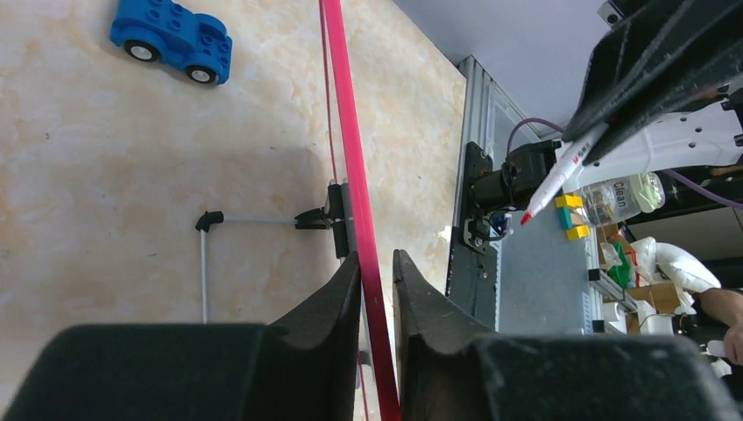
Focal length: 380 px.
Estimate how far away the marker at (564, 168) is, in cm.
20.8
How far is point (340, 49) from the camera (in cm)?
14.3
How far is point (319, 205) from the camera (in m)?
0.423
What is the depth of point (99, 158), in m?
0.289
